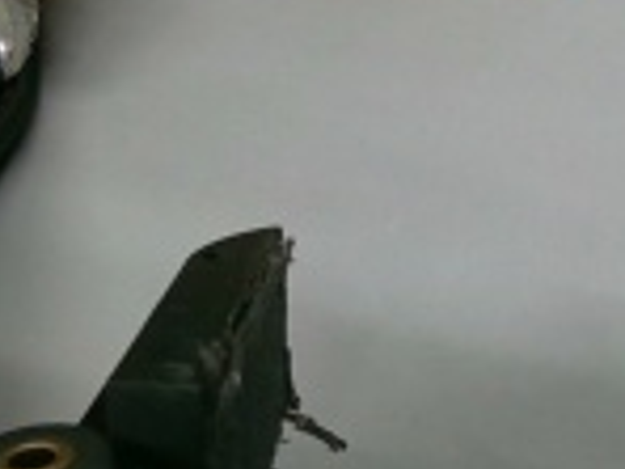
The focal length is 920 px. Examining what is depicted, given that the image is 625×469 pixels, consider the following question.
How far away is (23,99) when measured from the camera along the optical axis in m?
0.18

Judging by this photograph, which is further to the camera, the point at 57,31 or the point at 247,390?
the point at 57,31

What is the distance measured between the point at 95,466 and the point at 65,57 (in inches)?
5.66

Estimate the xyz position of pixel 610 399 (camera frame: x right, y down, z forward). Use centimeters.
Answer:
(4.4, 2.4, 13.1)

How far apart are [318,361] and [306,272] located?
0.02 metres

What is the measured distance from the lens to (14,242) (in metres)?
0.17

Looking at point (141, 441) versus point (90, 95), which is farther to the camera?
point (90, 95)

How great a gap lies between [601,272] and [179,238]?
2.83 inches

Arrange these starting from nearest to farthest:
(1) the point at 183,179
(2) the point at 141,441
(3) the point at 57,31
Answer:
(2) the point at 141,441
(1) the point at 183,179
(3) the point at 57,31

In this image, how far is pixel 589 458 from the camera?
126 millimetres

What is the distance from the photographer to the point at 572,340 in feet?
0.45

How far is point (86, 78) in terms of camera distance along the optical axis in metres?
0.19

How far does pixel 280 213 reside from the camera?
163 millimetres

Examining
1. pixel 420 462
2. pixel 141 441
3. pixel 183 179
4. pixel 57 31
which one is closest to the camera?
pixel 141 441

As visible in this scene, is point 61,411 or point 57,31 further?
point 57,31

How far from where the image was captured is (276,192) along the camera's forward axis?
16.5 centimetres

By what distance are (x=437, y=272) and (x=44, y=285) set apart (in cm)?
6.7

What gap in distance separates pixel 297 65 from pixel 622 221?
7.2 centimetres

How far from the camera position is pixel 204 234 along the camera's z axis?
162 mm

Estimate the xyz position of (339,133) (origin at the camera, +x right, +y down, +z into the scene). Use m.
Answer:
(0.006, -0.019, 0.172)

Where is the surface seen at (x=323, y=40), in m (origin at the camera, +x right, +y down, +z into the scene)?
(0.003, -0.040, 0.188)

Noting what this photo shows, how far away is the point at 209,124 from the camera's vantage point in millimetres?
178

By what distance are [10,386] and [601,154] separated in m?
0.11
